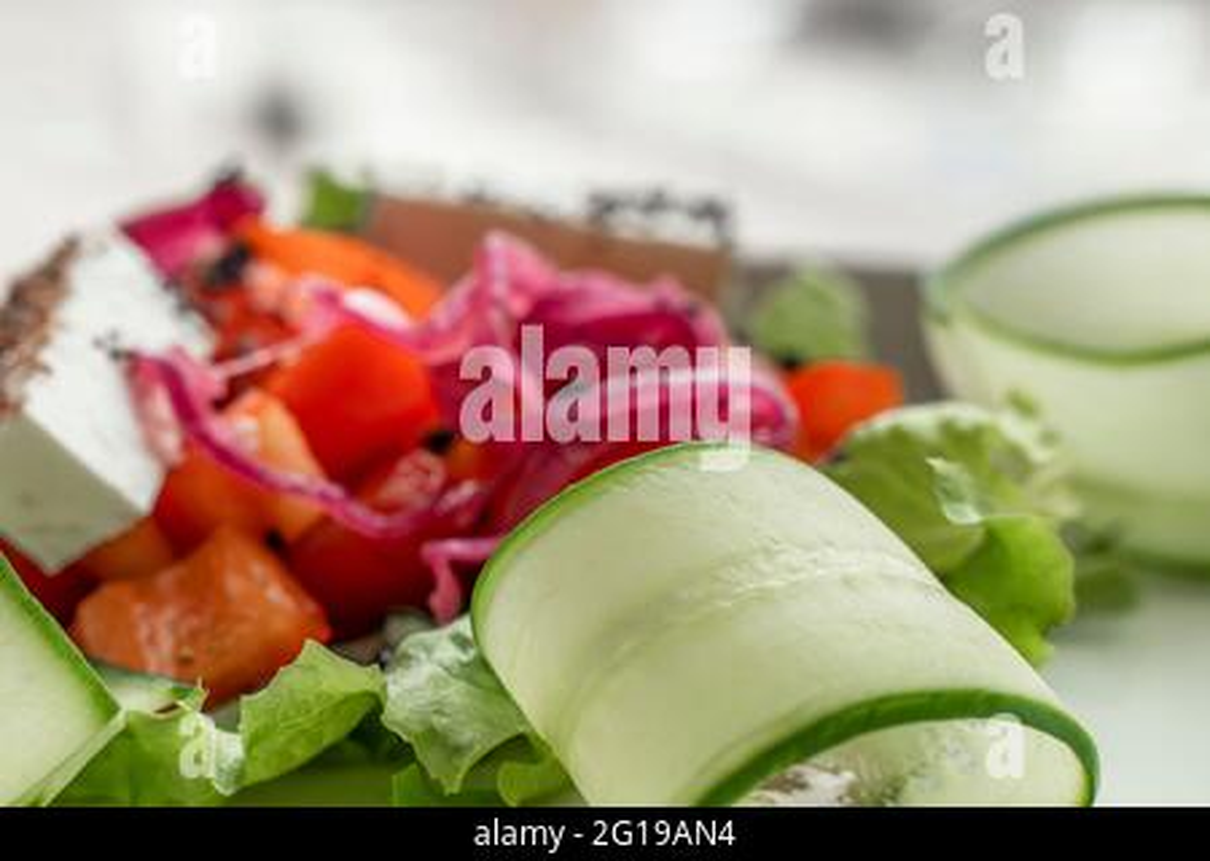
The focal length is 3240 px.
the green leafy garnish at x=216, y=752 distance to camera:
0.33 m.
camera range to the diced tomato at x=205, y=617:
0.36 m.
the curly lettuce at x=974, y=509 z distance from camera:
0.36 m.
